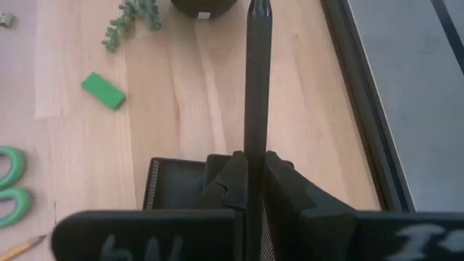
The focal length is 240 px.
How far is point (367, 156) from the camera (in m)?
0.244
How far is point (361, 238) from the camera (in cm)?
3.7
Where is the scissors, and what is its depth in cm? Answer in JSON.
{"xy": [13, 190], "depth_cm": 21.3}
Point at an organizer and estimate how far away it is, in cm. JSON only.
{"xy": [163, 182], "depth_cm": 20.4}
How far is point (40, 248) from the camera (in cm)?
21.1
